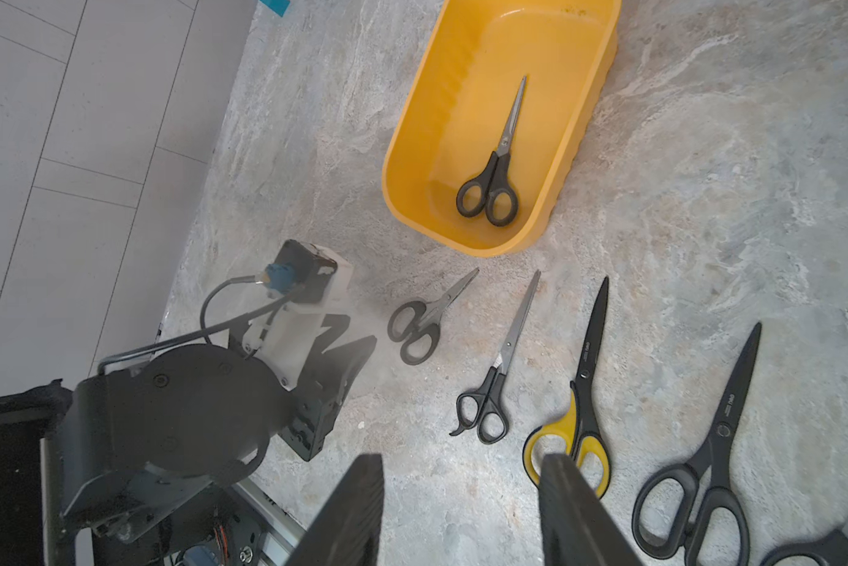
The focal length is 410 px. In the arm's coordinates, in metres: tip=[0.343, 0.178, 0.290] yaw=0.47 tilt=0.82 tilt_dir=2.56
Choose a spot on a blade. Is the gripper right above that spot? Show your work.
Blade: pixel (524, 305)
Spot straight below the gripper: (623, 377)
Error right in the image ~ -0.083 m
Error up in the image ~ 0.056 m
Image right, in the arm's axes = (cos(yaw), sin(yaw)) = (cos(0.47), sin(0.47)) = (0.892, 0.453)
Image up, in the arm's axes = (-sin(yaw), cos(yaw)) = (-0.453, 0.892)
Move = error right * image right + error up * image up = -0.083 * (0.892, 0.453) + 0.056 * (-0.453, 0.892) = (-0.099, 0.012) m
Goal = tip + move = (0.343, 0.178) + (-0.099, 0.012) = (0.244, 0.190) m
Distance to move = sqrt((-0.099)**2 + 0.012**2) = 0.100 m
Lined up (within 0.02 m)? 0.100 >= 0.02, so no
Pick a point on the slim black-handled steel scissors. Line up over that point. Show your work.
Slim black-handled steel scissors: pixel (712, 458)
Spot straight below the gripper: (623, 377)
Error right in the image ~ 0.058 m
Error up in the image ~ -0.049 m
Image right, in the arm's axes = (cos(yaw), sin(yaw)) = (cos(0.47), sin(0.47)) = (0.892, 0.453)
Image up, in the arm's axes = (-sin(yaw), cos(yaw)) = (-0.453, 0.892)
Move = error right * image right + error up * image up = 0.058 * (0.892, 0.453) + (-0.049) * (-0.453, 0.892) = (0.074, -0.017) m
Goal = tip + move = (0.343, 0.178) + (0.074, -0.017) = (0.417, 0.161) m
Distance to move = sqrt(0.074**2 + (-0.017)**2) = 0.076 m
Lined up before moving (within 0.02 m)? 0.076 >= 0.02, so no
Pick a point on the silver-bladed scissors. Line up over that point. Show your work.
Silver-bladed scissors: pixel (423, 325)
Spot straight below the gripper: (623, 377)
Error right in the image ~ -0.197 m
Error up in the image ~ 0.038 m
Image right, in the arm's axes = (cos(yaw), sin(yaw)) = (cos(0.47), sin(0.47)) = (0.892, 0.453)
Image up, in the arm's axes = (-sin(yaw), cos(yaw)) = (-0.453, 0.892)
Move = error right * image right + error up * image up = -0.197 * (0.892, 0.453) + 0.038 * (-0.453, 0.892) = (-0.193, -0.055) m
Goal = tip + move = (0.343, 0.178) + (-0.193, -0.055) = (0.150, 0.123) m
Distance to move = sqrt((-0.193)**2 + (-0.055)**2) = 0.201 m
Lined up before moving (within 0.02 m)? 0.201 >= 0.02, so no
